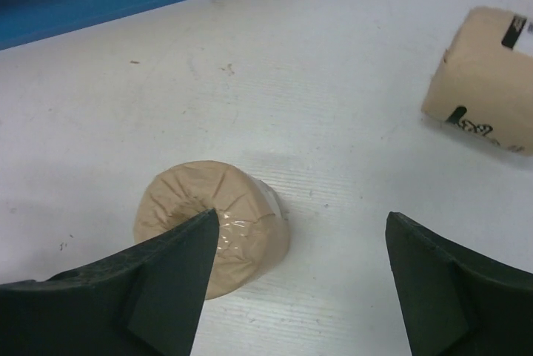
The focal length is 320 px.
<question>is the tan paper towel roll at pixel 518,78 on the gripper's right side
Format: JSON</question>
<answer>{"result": true}</answer>
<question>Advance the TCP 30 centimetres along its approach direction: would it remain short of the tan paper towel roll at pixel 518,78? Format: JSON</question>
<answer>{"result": false}</answer>
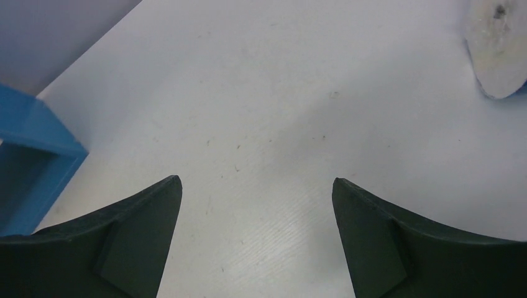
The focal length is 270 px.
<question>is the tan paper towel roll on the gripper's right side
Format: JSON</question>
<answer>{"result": true}</answer>
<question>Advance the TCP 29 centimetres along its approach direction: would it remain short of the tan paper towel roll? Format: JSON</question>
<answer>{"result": false}</answer>
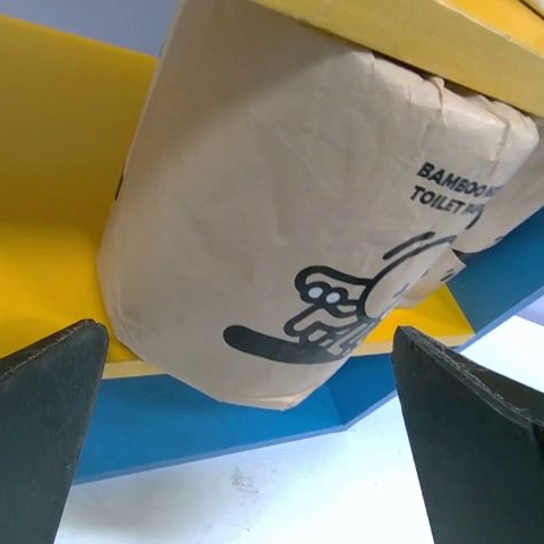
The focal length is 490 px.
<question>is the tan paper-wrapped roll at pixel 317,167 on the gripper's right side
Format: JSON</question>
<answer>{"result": true}</answer>
